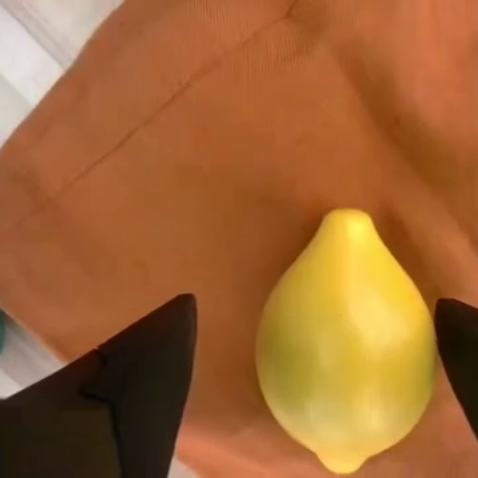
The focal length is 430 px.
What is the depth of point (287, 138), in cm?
10.9
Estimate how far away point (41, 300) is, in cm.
12.8
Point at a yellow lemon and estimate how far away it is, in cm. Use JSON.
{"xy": [344, 337], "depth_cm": 9.9}
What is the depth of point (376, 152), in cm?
11.0
